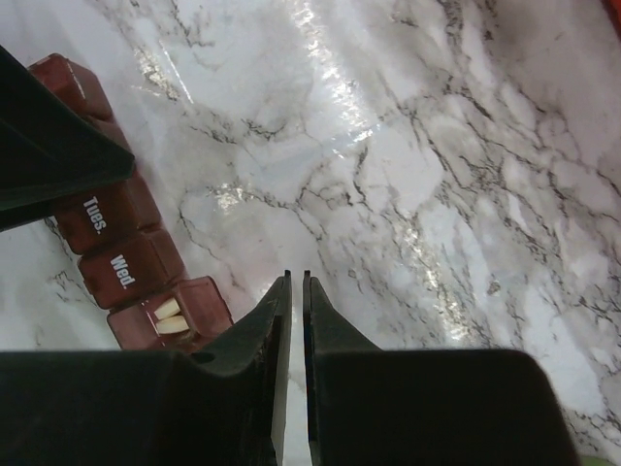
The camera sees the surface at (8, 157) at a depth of 0.13m.
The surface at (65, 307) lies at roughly 0.21m from the camera.
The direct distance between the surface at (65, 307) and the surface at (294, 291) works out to 0.13m.
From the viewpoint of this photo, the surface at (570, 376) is 0.19m away.
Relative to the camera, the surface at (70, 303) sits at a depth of 0.21m.
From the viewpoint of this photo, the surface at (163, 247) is 0.18m away.
